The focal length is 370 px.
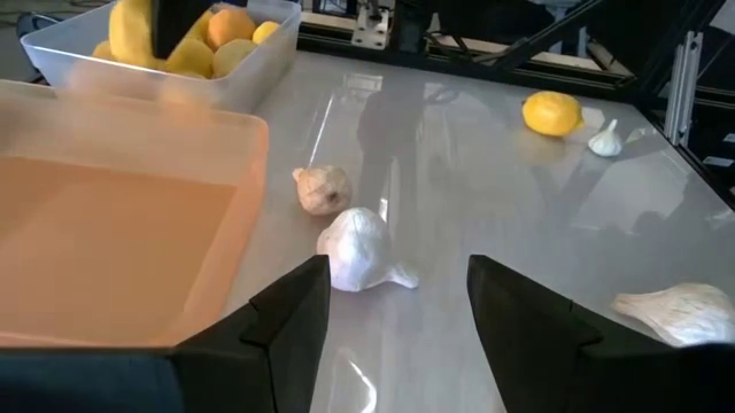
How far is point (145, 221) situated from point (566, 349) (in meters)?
0.290

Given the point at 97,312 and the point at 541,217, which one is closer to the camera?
the point at 97,312

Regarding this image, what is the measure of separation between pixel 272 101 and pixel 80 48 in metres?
0.191

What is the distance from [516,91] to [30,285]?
56.0 centimetres

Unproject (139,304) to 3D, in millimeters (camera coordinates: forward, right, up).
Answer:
(225, -141, -58)

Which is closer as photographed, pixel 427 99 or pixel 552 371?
pixel 552 371

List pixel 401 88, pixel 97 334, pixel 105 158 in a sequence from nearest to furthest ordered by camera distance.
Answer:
pixel 97 334 < pixel 105 158 < pixel 401 88

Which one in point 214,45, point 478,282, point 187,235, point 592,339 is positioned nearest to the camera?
point 592,339

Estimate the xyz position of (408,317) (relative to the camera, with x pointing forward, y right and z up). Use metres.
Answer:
(0.244, 0.025, -0.071)

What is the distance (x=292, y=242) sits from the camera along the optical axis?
0.278m

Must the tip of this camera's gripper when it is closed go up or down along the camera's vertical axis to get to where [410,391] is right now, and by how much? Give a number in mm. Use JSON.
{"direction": "down", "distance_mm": 84}

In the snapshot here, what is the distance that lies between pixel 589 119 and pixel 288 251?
44.4cm

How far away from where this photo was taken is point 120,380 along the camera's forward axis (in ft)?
0.115

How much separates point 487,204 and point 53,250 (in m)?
0.332

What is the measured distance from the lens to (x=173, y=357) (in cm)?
3.4

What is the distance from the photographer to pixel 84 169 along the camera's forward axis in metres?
0.303

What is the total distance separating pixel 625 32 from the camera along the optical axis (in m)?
0.514

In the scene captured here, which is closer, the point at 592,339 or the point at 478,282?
the point at 592,339

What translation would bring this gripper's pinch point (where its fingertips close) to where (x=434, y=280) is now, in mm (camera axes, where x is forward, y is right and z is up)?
(159, 37, -32)

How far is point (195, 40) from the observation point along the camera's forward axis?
0.404m

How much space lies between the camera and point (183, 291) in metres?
0.235

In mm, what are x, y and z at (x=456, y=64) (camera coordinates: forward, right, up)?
(535, 125, 209)

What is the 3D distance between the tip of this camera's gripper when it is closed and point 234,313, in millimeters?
54

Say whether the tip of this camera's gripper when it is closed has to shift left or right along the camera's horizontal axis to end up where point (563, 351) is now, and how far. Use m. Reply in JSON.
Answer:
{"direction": "right", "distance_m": 0.023}

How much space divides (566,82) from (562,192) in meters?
0.261

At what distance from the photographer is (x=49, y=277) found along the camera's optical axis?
230 mm

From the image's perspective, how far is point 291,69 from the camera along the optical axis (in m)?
0.491
